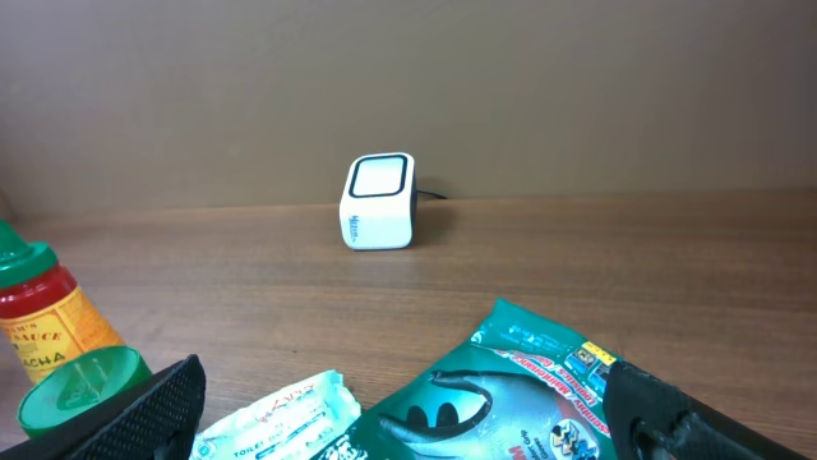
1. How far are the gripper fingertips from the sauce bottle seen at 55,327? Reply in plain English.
The sauce bottle seen at 55,327 is 30.2 cm away.
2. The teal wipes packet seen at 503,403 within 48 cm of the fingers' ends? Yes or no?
yes
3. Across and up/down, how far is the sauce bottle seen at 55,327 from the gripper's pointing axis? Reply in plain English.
To line the gripper up with the sauce bottle seen at 55,327 in its own frame, it should move 23.8 cm left and 10.6 cm down.
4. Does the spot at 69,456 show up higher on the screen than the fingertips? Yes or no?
No.
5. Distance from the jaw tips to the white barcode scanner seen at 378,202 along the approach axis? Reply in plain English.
Approximately 39.8 cm.
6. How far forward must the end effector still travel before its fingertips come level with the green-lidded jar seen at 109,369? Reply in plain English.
12.5 cm along the approach axis.
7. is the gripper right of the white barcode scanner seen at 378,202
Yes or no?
yes
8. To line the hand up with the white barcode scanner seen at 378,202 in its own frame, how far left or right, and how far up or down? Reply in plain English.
Move 3.5 cm left and 10.9 cm down.
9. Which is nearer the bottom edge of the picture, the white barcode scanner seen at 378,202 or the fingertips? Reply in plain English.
The fingertips are closer to the bottom edge than the white barcode scanner seen at 378,202.
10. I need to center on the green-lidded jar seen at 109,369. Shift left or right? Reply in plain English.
Left, that's it.
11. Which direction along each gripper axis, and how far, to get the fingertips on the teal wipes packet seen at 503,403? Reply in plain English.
You'd move 6.3 cm right, 14.0 cm down and 12.3 cm forward.
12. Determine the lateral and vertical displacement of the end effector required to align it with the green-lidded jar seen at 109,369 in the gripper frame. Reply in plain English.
The in-plane displacement from the gripper axis to the green-lidded jar seen at 109,369 amounts to 18.8 cm left and 11.8 cm down.
